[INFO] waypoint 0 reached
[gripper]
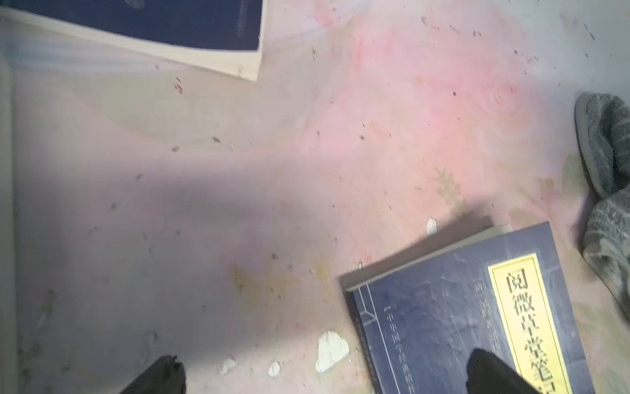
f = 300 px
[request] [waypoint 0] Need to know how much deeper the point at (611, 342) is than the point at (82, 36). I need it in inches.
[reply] 2.8
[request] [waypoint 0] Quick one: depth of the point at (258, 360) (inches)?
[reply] 6.1
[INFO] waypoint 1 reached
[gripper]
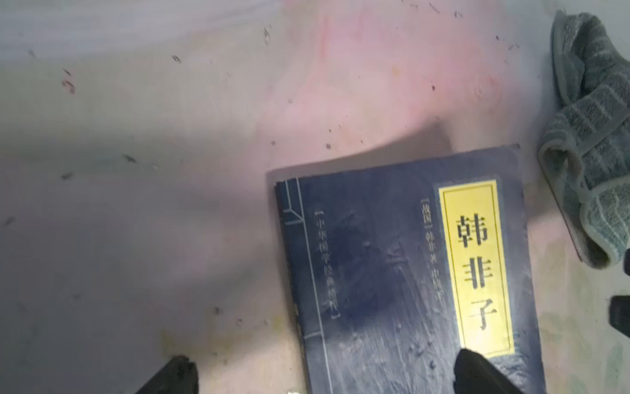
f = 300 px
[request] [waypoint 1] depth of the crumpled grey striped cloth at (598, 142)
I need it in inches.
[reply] 9.3
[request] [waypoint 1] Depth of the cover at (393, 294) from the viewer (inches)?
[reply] 5.7
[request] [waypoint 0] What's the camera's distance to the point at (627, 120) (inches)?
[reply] 10.1
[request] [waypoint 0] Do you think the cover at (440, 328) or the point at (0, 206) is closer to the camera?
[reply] point at (0, 206)
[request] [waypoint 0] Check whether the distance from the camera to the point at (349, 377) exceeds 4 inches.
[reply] Yes
